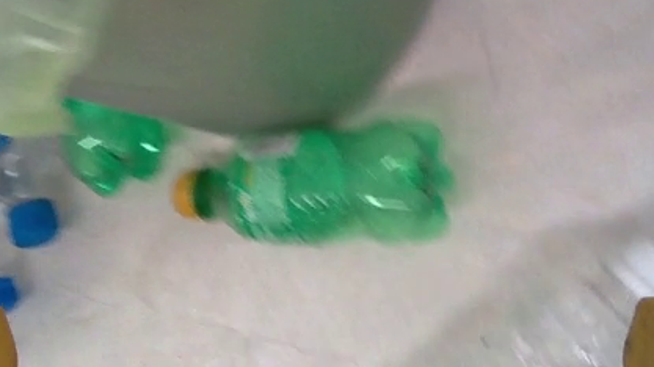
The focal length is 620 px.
Suppose a grasp at the current spot misses the blue cap at (35, 223). Seen from the camera, which side of the blue cap at (35, 223) did the empty grasp land on, right or left?

right

If the image's left-right axis were reversed, which side of the blue cap at (35, 223) would the green bottle at (317, 187) be on: right or left?

left

